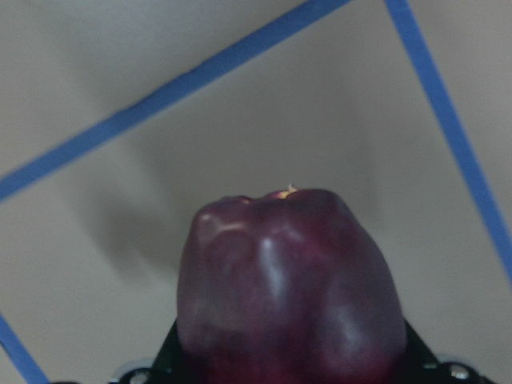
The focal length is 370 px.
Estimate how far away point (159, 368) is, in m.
0.112
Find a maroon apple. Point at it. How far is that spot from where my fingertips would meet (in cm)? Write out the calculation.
Where the fingertips would meet: pixel (286, 326), depth ~ 16.0 cm
Maroon apple: pixel (289, 300), depth ~ 11.5 cm
Forward = object depth - fingertip depth = 11.5 - 16.0 = -4.5 cm
Right of the fingertips ~ -0.3 cm
Down from the fingertips ~ -2.5 cm
Total distance = sqrt(forward**2 + right**2 + down**2) = sqrt((-4.5)**2 + (-0.3)**2 + (-2.5)**2) = 5.2 cm
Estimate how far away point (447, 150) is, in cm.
19.0
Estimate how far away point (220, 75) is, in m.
0.176
